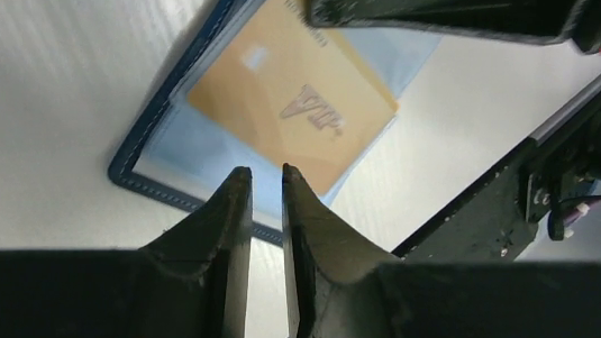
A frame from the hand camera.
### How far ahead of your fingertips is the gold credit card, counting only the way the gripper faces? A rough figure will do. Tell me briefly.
Approx. 4 centimeters.

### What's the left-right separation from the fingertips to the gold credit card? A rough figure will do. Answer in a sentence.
It comes to 1 centimeter right.

